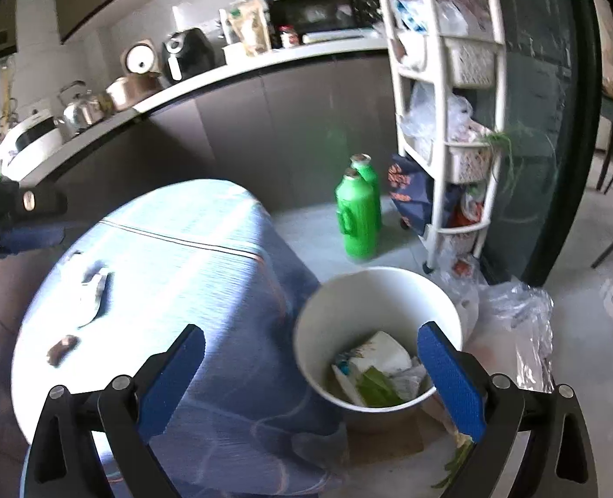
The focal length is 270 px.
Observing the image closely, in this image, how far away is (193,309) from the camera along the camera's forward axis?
237 mm

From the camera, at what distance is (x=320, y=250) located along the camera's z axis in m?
1.102

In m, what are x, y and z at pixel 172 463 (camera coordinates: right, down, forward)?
(-0.116, 0.181, 0.150)

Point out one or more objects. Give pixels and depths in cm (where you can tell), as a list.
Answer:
- carton [380,353]: 38.0 cm
- shelf rack [450,136]
- bin [378,305]: 39.4 cm
- round tabletop [216,292]: 24.8 cm
- counter [242,71]: 88.2 cm
- plastic bag [519,315]: 52.9 cm

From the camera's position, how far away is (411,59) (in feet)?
1.771

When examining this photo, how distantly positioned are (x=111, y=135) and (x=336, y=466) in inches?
53.08

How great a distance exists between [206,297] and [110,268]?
0.233 meters

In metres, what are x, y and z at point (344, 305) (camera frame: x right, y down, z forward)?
(0.056, 0.083, 0.384)

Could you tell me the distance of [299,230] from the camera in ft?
4.028

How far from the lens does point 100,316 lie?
0.851ft

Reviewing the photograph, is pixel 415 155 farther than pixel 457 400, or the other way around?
pixel 415 155

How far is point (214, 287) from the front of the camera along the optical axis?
255 millimetres

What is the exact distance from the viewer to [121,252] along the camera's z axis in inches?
14.41

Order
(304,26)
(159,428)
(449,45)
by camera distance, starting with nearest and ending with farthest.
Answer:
(159,428), (449,45), (304,26)

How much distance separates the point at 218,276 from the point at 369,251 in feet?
2.646

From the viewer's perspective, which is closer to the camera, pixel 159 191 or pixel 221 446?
pixel 221 446

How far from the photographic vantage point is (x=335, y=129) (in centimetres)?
104.9

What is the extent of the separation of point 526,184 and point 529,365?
458 mm
